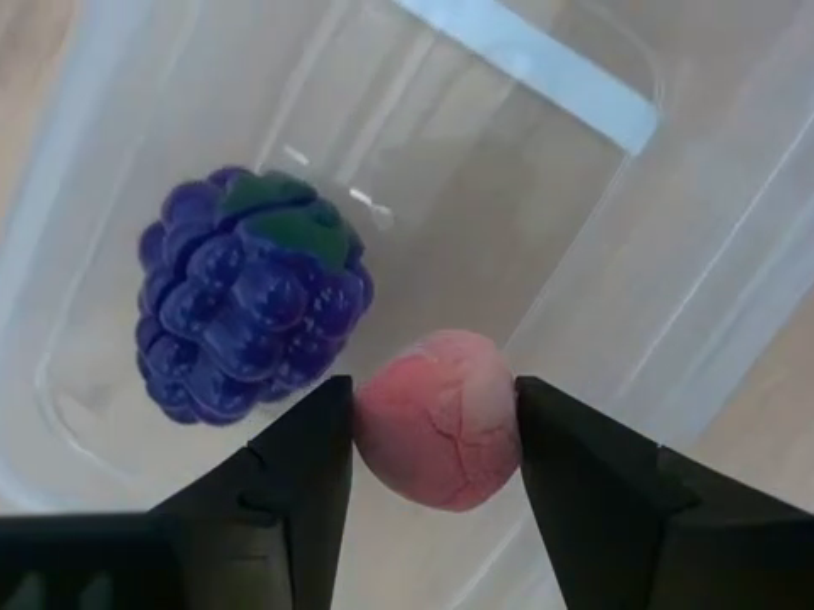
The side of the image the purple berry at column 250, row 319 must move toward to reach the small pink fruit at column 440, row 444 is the right.
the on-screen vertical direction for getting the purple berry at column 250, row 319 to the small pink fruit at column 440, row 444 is down
